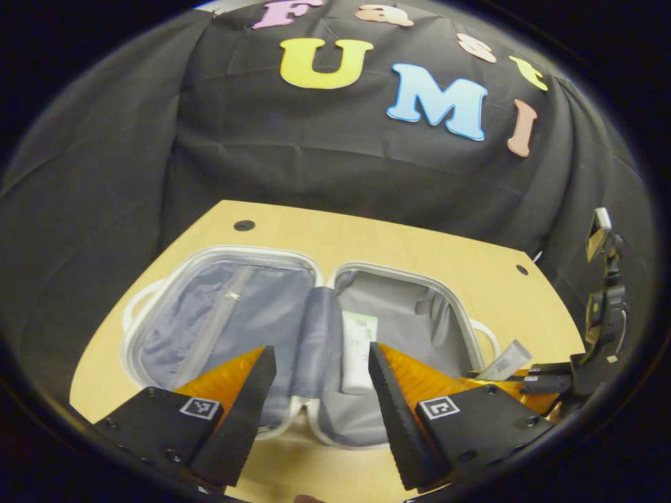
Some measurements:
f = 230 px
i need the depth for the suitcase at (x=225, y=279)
Approximately 14.3 in.

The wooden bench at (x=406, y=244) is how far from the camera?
About 27.7 in from the camera.

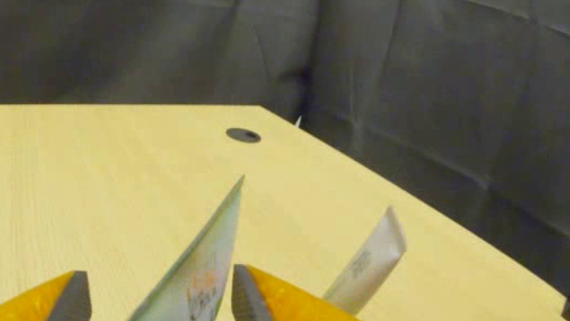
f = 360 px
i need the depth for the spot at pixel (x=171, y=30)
Approximately 29.3 in.

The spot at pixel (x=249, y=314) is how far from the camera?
About 4.5 in from the camera.

